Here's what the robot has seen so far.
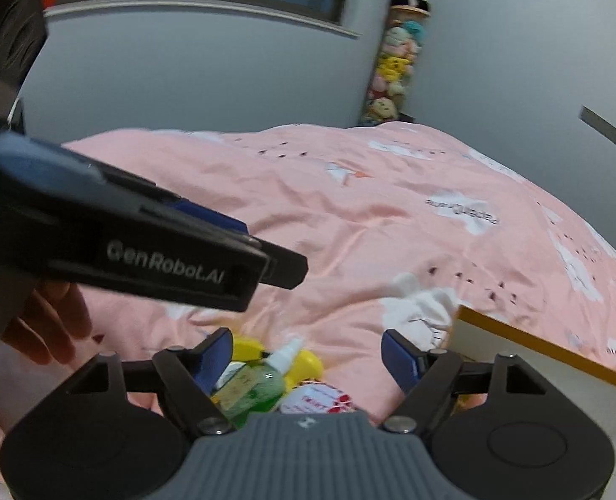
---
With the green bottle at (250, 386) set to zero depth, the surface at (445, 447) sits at -20 cm.
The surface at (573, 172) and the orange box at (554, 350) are 193 cm apart.
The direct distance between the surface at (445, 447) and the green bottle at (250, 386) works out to 23 cm.
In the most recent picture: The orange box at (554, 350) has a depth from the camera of 25 cm.
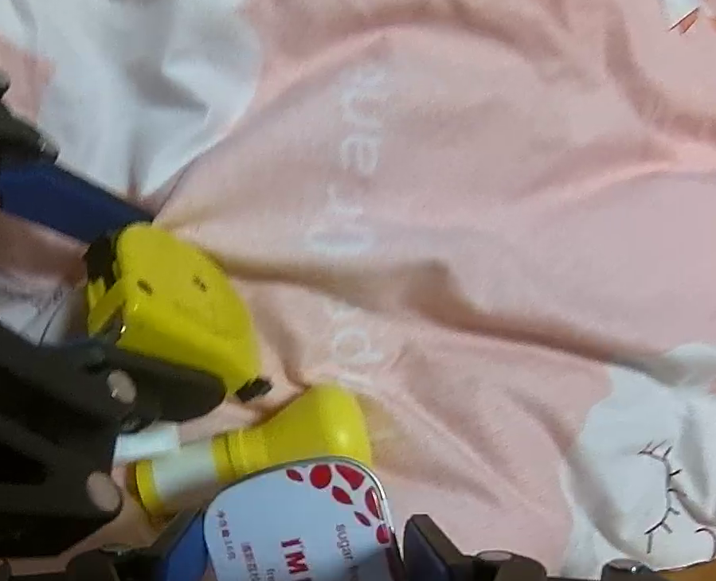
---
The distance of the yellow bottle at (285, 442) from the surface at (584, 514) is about 14 cm.
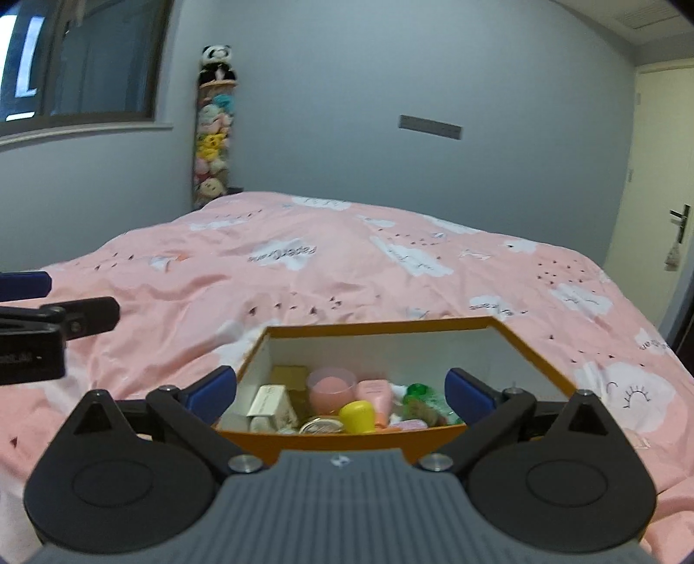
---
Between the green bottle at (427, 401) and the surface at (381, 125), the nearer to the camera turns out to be the green bottle at (427, 401).
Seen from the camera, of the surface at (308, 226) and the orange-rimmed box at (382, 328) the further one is the surface at (308, 226).
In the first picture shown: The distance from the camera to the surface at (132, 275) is 7 cm.
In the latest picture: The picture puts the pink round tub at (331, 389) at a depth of 38 cm.
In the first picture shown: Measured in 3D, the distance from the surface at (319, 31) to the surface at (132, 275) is 186 cm.
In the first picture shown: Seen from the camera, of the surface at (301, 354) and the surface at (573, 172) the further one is the surface at (573, 172).
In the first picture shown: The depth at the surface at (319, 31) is 146 cm.
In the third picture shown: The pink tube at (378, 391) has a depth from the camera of 38 cm.
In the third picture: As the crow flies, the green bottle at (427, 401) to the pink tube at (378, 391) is 6 cm.
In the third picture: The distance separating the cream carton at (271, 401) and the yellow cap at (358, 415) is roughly 9 cm.
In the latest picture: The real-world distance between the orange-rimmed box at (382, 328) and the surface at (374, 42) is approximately 218 cm.
